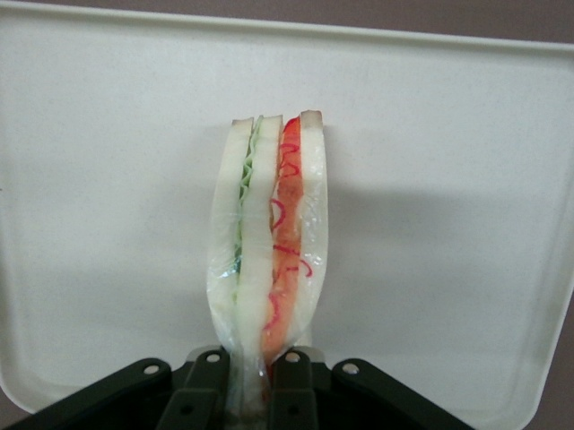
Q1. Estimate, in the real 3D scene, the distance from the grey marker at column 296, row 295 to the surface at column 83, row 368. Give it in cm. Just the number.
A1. grey marker not found

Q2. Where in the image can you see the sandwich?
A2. column 269, row 242

